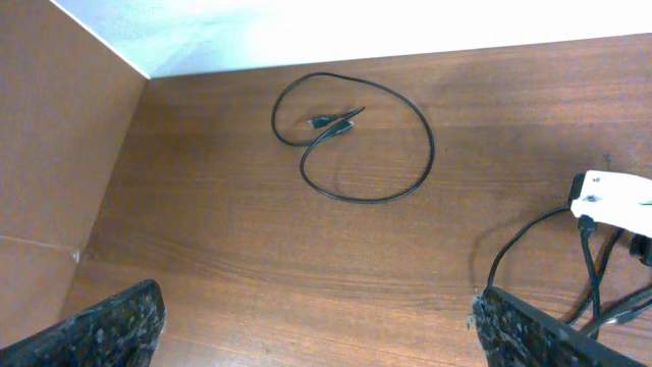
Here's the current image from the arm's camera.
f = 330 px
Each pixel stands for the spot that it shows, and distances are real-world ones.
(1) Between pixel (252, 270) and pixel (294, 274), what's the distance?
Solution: 7.5 centimetres
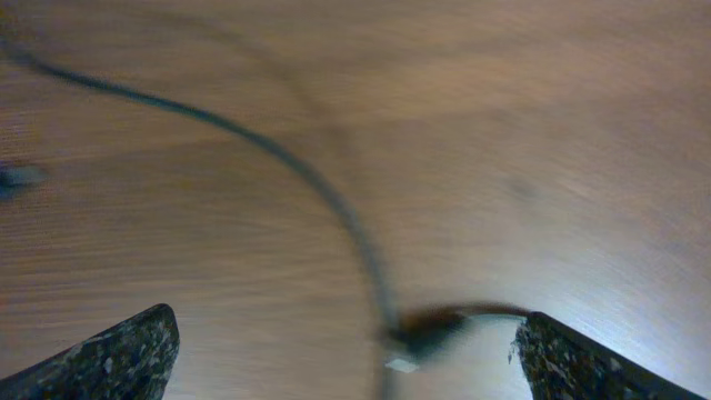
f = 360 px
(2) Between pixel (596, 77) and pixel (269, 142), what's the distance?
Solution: 20.7 centimetres
